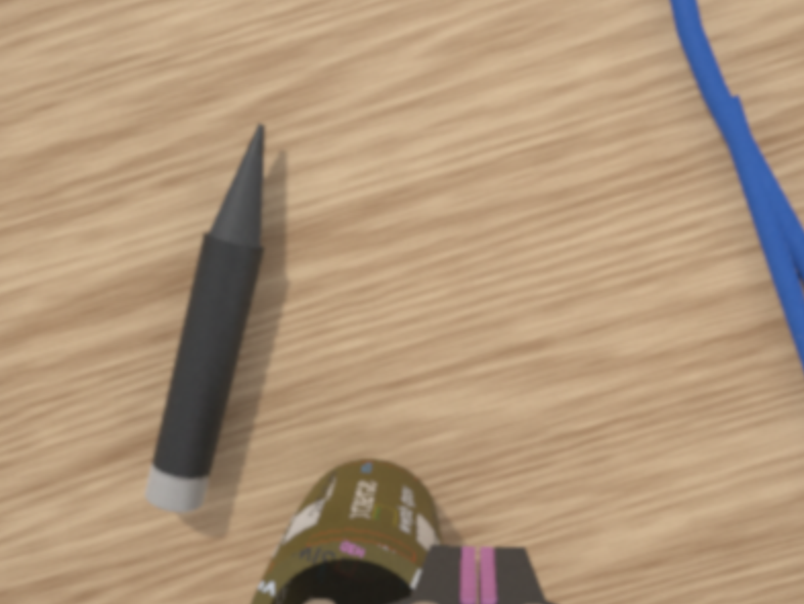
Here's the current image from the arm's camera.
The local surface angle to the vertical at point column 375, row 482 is 3°.
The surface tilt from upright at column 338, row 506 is 1°.
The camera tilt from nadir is 8°.
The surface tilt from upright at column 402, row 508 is 2°.
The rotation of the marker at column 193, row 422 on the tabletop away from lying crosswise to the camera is 74°.
